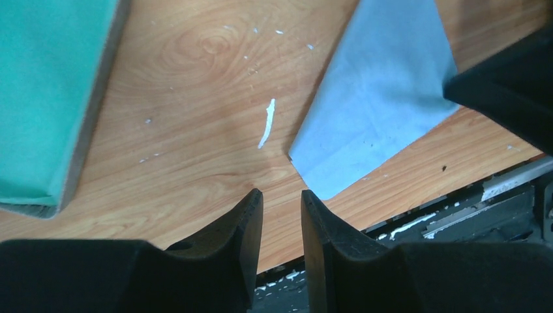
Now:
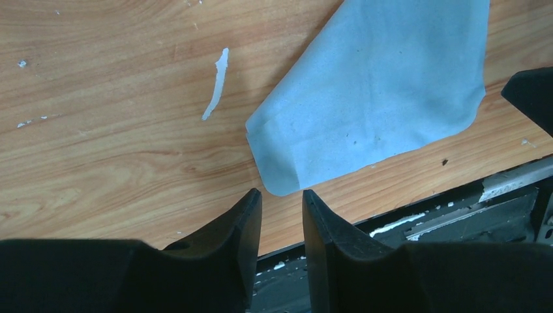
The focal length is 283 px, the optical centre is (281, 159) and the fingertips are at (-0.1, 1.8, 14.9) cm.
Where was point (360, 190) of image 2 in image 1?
[378, 195]
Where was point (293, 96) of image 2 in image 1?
[317, 124]
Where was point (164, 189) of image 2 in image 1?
[230, 202]
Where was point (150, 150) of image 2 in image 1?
[222, 173]
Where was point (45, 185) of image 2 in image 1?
[152, 202]
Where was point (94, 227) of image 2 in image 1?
[181, 233]
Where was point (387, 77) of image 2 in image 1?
[381, 93]
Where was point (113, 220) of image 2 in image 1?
[195, 227]
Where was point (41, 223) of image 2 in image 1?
[146, 231]
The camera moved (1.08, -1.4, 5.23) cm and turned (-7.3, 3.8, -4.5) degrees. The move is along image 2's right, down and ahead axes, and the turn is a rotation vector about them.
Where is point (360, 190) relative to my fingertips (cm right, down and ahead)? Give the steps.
In image 1: (378, 195)
Lens distortion: small
With the camera's turn undone = (378, 195) rotated by (7.3, -3.8, 4.5) degrees = (355, 165)
Shift in y = 165 − 190 = -25 px
Pixels from centre = 165 − 159 = 6 px
Depth = (focal length × move down − pixels from centre × move ahead) ÷ shift = (283 × (-1.4) − 6 × 5.23) ÷ (-25) = (-396.2 − 31.38) ÷ (-25) = -427.58 ÷ (-25) = 17.1 cm
Right of the camera = (x − centre x) × depth ÷ focal length = (360 − 281) × 17.1 ÷ 283 = 4.8 cm
Down from the camera = (y − centre y) × depth ÷ focal length = (190 − 159) × 17.1 ÷ 283 = 1.9 cm
From the fingertips = (right, down, depth) − fingertips = (4.8, 1.9, 17.1) − (-0.1, 1.8, 14.9) = (4.9, 0.1, 2.2) cm
Between the fingers? maybe
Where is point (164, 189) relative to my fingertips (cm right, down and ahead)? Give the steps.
In image 1: (230, 202)
Lens distortion: small
With the camera's turn undone = (230, 202) rotated by (7.3, -3.8, 4.5) degrees = (209, 161)
Shift in x = 209 − 164 = 45 px
Pixels from centre = 209 − 281 = -72 px
Depth = (focal length × move right − pixels from centre × move ahead) ÷ shift = (283 × 1.08 − (-72) × 5.23) ÷ 45 = (305.64 − (-376.56)) ÷ 45 = 682.2 ÷ 45 = 15.2 cm
Right of the camera = (x − centre x) × depth ÷ focal length = (164 − 281) × 15.2 ÷ 283 = -6.3 cm
Down from the camera = (y − centre y) × depth ÷ focal length = (189 − 159) × 15.2 ÷ 283 = 1.6 cm
From the fingertips = (right, down, depth) − fingertips = (-6.3, 1.6, 15.2) − (-0.1, 1.8, 14.9) = (-6.2, -0.2, 0.3) cm
Between the fingers? no
